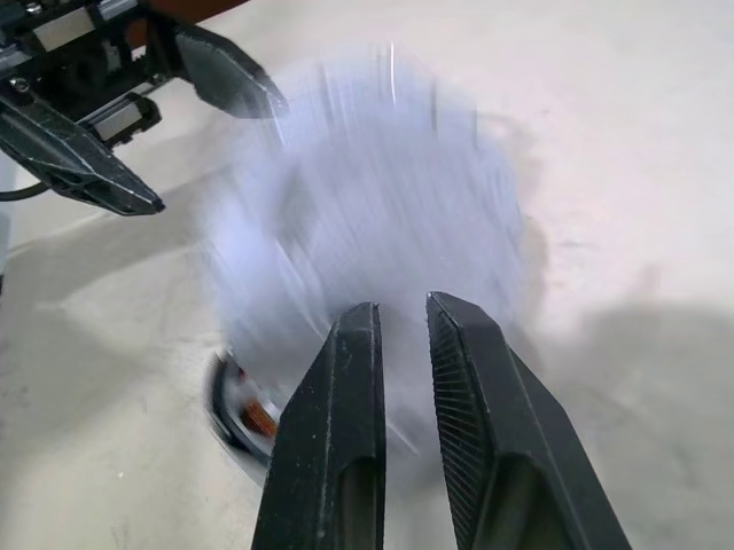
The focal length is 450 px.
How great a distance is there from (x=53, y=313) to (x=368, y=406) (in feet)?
0.801

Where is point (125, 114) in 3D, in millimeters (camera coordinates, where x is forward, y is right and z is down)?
(193, -101, -69)

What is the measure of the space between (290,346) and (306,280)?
0.015 meters

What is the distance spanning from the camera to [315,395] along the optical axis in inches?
2.67

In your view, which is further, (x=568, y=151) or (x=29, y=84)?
(x=568, y=151)

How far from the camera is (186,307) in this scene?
221mm

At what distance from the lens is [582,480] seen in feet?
0.187

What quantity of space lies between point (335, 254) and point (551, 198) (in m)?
0.142

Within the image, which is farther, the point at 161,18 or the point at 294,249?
the point at 161,18

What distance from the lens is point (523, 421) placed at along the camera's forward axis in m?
0.062

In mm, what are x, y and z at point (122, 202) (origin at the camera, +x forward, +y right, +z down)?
(141, -75, -23)

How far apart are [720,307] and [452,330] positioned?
0.135 m

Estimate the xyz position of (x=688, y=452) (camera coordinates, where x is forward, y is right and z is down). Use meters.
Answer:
(0.131, 0.096, 0.052)

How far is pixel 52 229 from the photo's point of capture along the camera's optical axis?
29.7 centimetres

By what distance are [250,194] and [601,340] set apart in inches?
5.14

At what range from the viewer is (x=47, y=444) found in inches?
7.45

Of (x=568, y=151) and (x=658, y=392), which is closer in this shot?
(x=658, y=392)

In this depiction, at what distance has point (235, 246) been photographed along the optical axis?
0.102m

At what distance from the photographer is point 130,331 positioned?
0.220 metres

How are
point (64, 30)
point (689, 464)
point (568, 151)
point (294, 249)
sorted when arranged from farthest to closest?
point (568, 151)
point (64, 30)
point (689, 464)
point (294, 249)

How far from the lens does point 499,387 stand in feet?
0.217

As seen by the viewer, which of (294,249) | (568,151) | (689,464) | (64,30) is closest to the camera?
(294,249)

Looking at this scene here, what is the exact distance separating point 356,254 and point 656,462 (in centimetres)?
10.9
